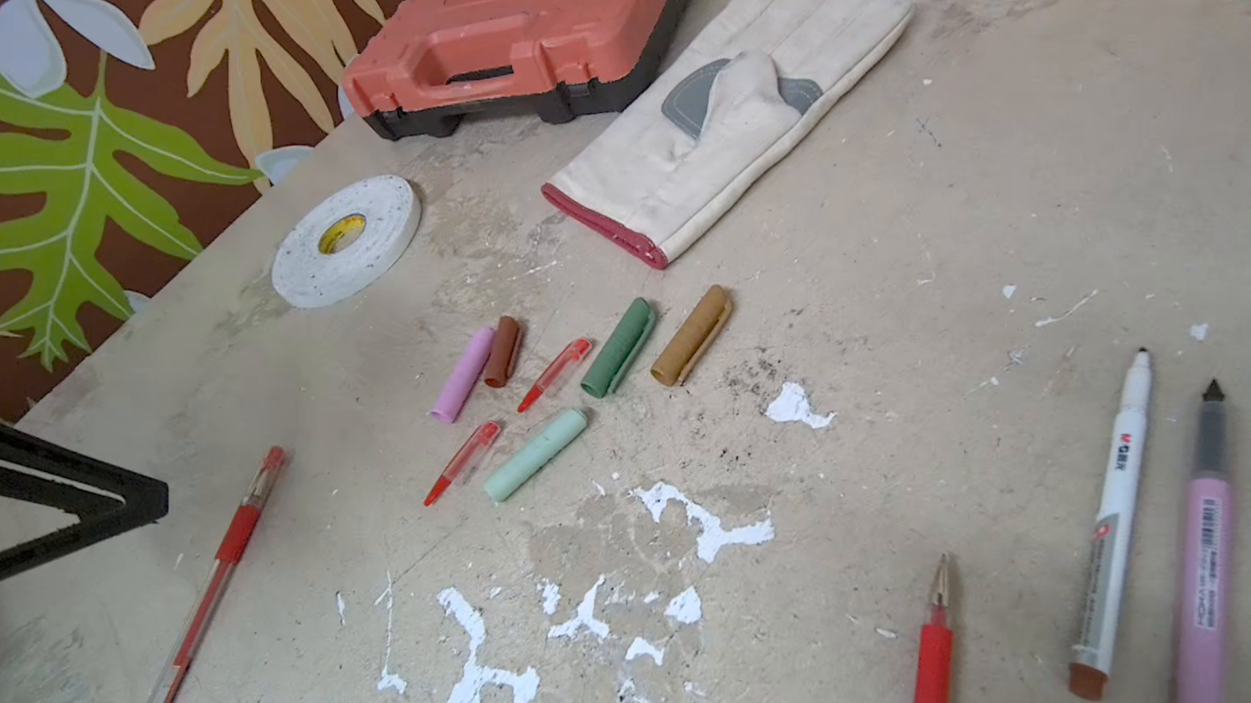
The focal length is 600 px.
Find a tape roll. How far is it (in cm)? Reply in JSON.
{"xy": [347, 243], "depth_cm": 44.9}
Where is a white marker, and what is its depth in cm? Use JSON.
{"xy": [1111, 542], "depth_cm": 20.1}
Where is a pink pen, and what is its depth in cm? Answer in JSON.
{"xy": [1205, 589], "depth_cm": 18.6}
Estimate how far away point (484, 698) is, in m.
0.25
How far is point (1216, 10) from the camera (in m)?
0.33
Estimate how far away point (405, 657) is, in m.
0.27
